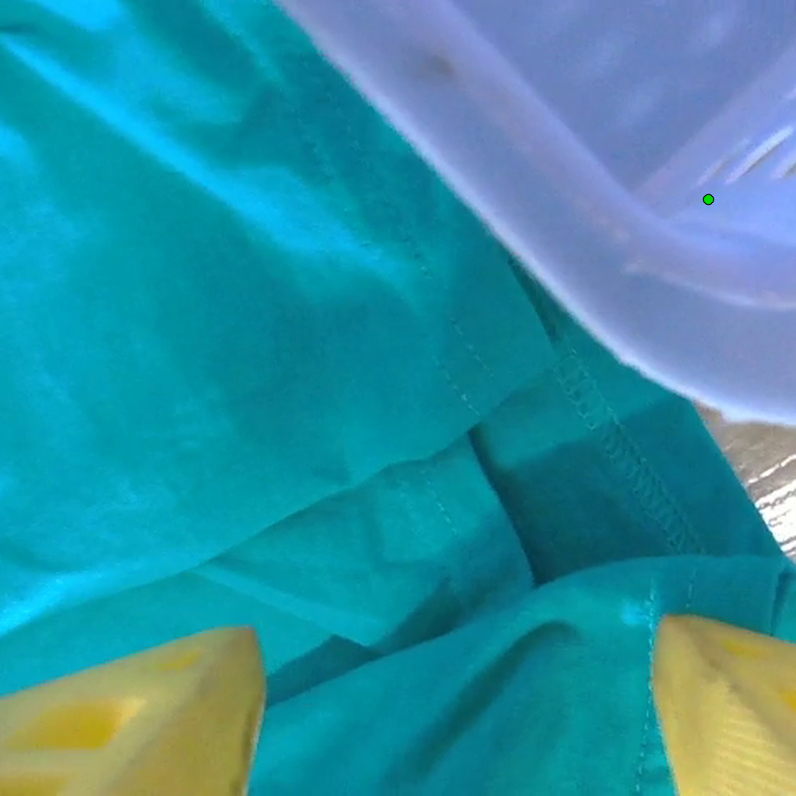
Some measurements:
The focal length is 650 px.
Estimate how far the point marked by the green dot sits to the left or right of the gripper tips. 4.1 cm right
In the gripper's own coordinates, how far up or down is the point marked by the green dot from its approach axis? 5.8 cm up
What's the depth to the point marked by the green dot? 10.4 cm
